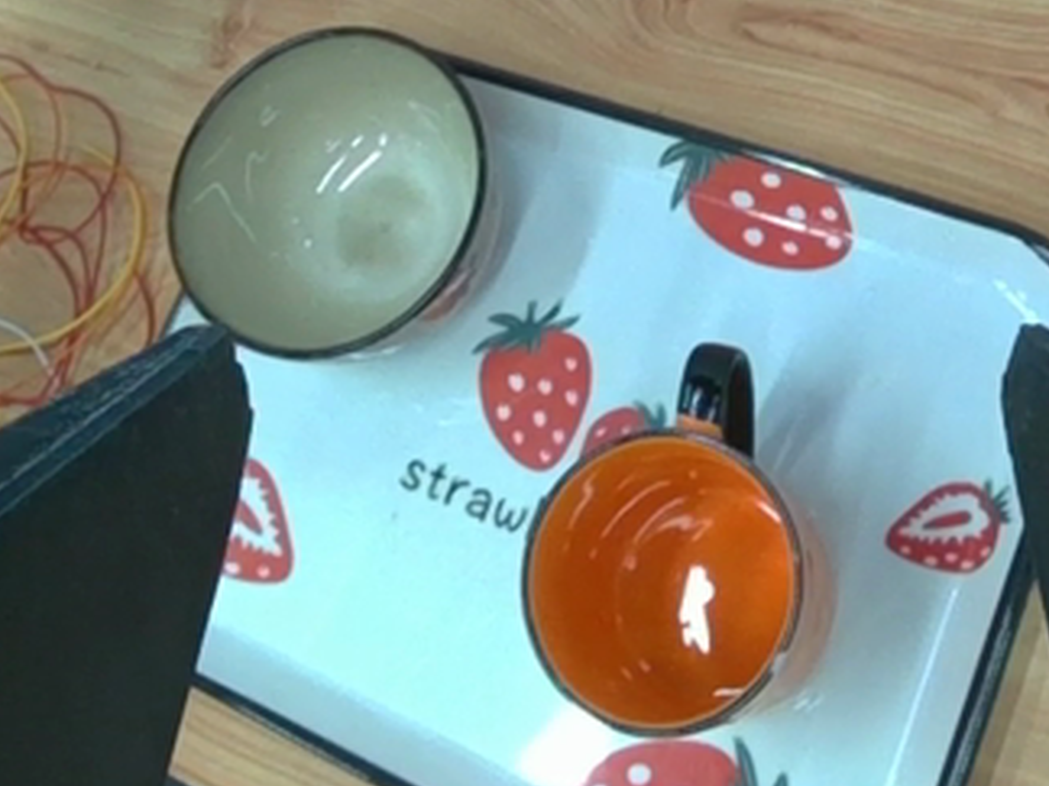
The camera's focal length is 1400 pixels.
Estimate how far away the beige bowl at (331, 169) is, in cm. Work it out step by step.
Actual size ≈ 12.5 cm
Edge pixels: (328, 30), (328, 354)
Apparent size = 354 − 30 = 324 px
Distance = focal length × actual size / apparent size = 1400 × 12.5 / 324 = 54.0 cm
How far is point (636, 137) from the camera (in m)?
0.559
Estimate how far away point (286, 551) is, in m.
0.550
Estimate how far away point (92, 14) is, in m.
0.670
